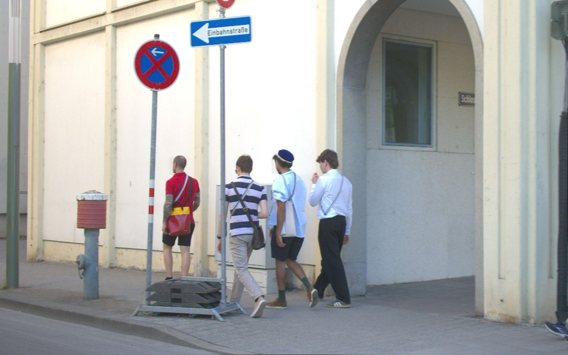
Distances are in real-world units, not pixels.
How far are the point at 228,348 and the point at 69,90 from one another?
398 inches

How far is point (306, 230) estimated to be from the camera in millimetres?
11422

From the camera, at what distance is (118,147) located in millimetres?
17081

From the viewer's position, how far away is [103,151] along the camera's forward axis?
58.2 ft

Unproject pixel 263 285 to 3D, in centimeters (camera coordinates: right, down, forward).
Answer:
(-21, 121, 1105)

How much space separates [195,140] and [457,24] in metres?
4.24

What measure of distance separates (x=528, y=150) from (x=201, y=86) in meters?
6.24

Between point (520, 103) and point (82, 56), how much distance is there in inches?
400

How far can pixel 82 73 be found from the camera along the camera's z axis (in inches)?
724

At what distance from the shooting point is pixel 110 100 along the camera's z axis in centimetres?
1754

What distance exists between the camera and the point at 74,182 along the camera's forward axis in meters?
18.6

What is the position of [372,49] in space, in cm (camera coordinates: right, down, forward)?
(112, -153, 1262)

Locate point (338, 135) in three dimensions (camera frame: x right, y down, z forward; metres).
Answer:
(0.70, -0.48, 12.66)

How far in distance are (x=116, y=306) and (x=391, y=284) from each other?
372 cm

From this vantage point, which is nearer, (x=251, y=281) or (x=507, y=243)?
(x=507, y=243)

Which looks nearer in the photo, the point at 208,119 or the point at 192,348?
the point at 192,348

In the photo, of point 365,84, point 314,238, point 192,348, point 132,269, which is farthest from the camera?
point 132,269

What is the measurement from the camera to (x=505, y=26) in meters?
10.5

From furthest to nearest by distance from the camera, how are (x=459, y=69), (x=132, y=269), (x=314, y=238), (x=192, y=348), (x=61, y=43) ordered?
(x=61, y=43) → (x=132, y=269) → (x=459, y=69) → (x=314, y=238) → (x=192, y=348)

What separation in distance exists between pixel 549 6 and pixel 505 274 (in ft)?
9.02

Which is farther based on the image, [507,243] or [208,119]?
[208,119]

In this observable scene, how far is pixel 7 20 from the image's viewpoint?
26181 millimetres

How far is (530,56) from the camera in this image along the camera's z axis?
10246 millimetres
